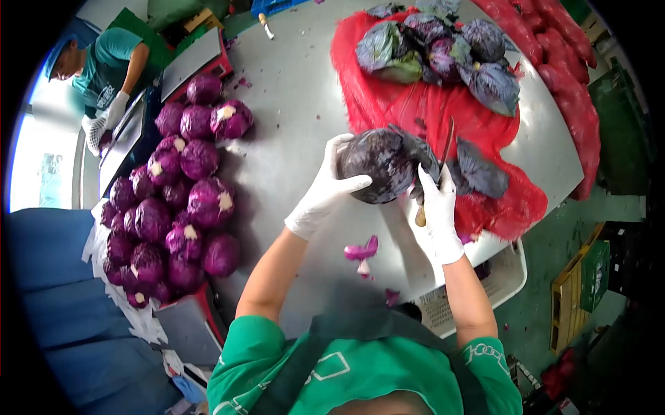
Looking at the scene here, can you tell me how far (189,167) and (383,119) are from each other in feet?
1.596

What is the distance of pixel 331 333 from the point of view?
9.80 inches

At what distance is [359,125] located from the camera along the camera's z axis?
488 millimetres

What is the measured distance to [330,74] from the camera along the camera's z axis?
491 millimetres

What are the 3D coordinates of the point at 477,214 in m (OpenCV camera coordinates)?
(0.319, 0.011, 0.410)

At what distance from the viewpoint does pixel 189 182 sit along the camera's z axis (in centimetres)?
47.2

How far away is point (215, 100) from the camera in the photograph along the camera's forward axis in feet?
1.627

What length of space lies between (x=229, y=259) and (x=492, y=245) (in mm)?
661

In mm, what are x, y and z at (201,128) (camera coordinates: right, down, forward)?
(-363, -215, 452)

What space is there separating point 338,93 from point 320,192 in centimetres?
32.2

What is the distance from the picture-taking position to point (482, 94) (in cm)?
38.0

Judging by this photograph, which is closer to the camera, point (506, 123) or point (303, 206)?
point (303, 206)

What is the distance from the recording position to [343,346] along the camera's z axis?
0.718ft

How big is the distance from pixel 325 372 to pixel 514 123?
2.202 feet

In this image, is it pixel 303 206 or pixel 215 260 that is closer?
pixel 303 206

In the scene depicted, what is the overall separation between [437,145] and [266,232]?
0.477 m

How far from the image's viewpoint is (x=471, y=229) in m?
0.405

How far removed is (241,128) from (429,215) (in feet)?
1.521

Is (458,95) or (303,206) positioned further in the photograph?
(458,95)

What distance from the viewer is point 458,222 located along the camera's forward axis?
39.2cm

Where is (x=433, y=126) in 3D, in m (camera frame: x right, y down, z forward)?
(0.235, -0.205, 0.461)
